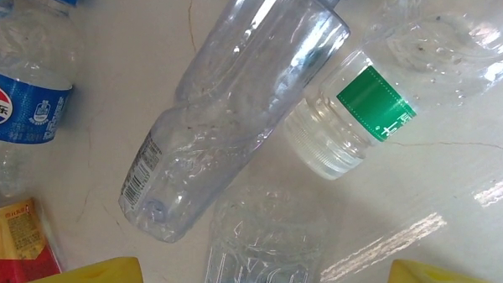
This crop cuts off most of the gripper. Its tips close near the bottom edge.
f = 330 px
In the pointing direction, the distance still to close between the jaws and the frosted translucent bottle @ (449, 33) is 52mm.
Horizontally, the frosted translucent bottle @ (449, 33) is offset from the gripper to the right.
